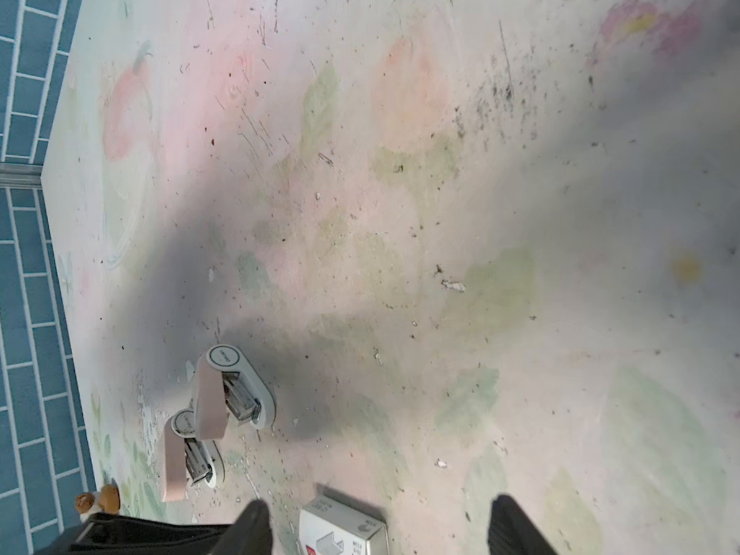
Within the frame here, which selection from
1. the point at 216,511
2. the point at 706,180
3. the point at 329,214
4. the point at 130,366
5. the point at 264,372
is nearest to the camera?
the point at 706,180

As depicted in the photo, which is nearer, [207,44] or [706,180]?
[706,180]

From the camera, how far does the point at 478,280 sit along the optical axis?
17.2cm

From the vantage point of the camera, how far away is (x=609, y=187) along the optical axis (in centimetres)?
13.6

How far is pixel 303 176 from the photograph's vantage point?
24.5 cm

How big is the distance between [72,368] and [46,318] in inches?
3.86

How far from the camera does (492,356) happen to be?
17.0 centimetres

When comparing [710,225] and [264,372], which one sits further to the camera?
[264,372]

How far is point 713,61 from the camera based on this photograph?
0.115m

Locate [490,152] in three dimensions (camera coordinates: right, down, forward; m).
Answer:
(0.047, -0.045, 0.163)

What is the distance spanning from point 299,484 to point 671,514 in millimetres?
211

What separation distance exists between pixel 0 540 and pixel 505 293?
87.1cm

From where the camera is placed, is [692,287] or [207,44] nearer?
[692,287]

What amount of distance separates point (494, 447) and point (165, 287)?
347 millimetres

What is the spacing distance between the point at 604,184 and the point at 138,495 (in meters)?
0.615

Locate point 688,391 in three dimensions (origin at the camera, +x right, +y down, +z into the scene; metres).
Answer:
(0.097, 0.032, 0.125)

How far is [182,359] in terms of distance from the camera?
0.394 meters

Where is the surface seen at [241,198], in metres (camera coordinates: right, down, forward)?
(-0.091, -0.052, 0.297)

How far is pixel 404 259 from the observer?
0.649ft

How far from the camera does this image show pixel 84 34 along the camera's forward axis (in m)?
0.527

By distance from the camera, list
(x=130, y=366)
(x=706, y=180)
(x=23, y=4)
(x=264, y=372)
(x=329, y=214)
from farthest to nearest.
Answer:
(x=23, y=4) > (x=130, y=366) > (x=264, y=372) > (x=329, y=214) > (x=706, y=180)

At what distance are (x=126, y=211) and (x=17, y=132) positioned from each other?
464mm

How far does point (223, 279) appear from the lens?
325 millimetres
